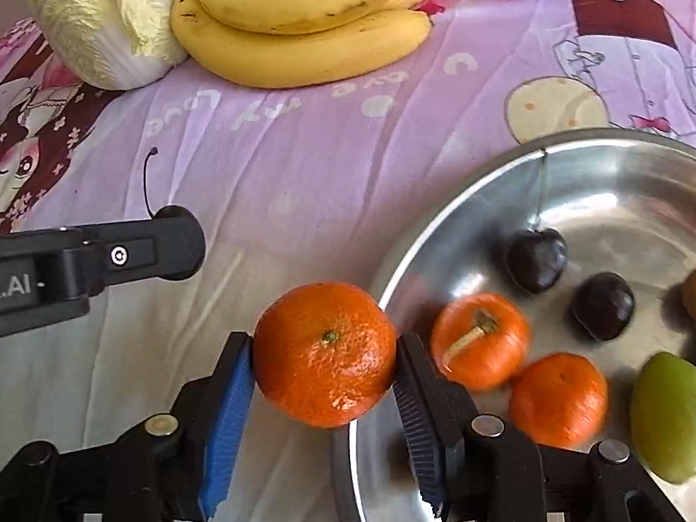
The steel bowl seen at x=627, y=154 would end up on which side, left or right, if the picture were turned through 180°?

Left.

Splitting the image down the middle and listing items per half, on which half's list, left or right, does the steel bowl seen at x=627, y=154 not appear?

Left.

